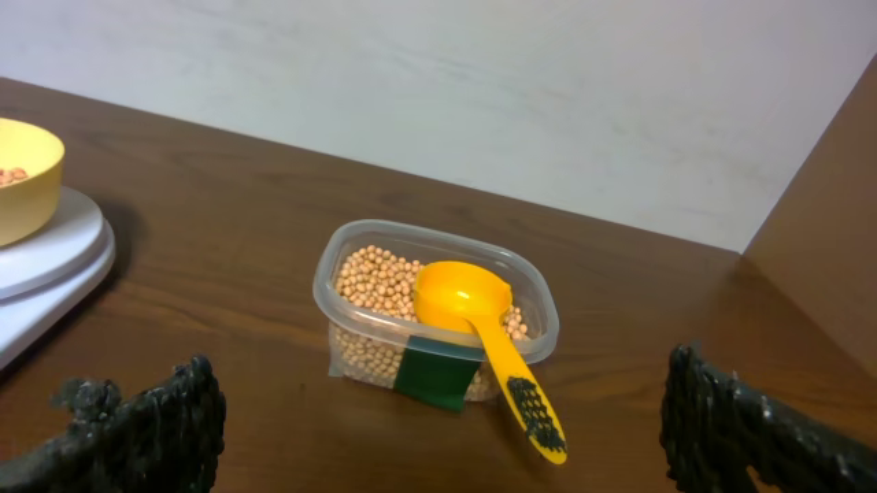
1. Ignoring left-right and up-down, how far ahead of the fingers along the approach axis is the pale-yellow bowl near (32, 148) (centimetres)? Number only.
23.0
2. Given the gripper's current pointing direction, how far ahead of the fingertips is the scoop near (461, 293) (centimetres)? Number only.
18.8
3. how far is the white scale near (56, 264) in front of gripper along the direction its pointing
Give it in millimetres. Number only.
168
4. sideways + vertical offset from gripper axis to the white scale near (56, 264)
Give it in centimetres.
left: 23.4 / down: 5.3
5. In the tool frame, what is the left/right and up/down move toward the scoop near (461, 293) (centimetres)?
right: 1.7 / down: 8.4
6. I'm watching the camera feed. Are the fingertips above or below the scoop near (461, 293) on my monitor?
below
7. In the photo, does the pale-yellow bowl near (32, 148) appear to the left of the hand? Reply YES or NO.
YES
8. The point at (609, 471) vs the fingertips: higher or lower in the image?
lower
